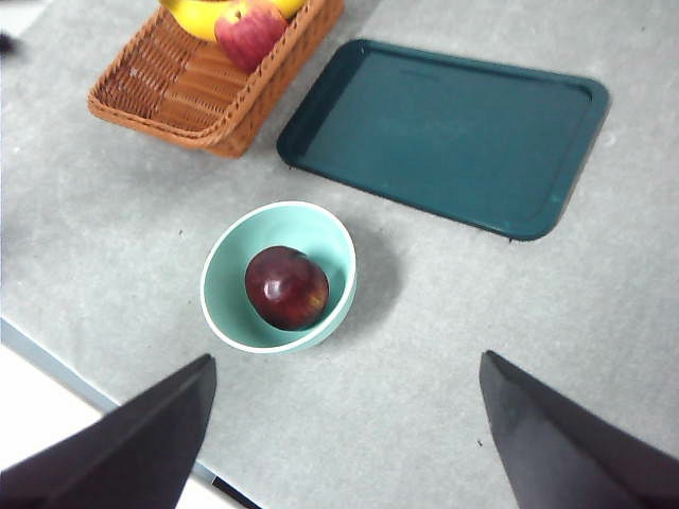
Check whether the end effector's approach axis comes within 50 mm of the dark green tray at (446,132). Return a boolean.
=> False
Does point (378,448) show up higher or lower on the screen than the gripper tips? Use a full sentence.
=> Point (378,448) is lower in the shot.
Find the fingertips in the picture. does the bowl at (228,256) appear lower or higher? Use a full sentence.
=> The bowl at (228,256) is higher in the picture.
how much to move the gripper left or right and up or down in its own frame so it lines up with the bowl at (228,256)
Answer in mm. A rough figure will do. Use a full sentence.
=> It's 97 mm left and 71 mm down in the gripper's frame.
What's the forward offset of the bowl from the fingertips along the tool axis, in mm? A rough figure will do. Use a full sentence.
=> The along-axis distance from the fingertips to the bowl works out to 257 mm.
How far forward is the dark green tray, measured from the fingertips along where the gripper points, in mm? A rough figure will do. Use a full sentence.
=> Along the tool axis, the dark green tray sits beyond the tool tip by 332 mm.
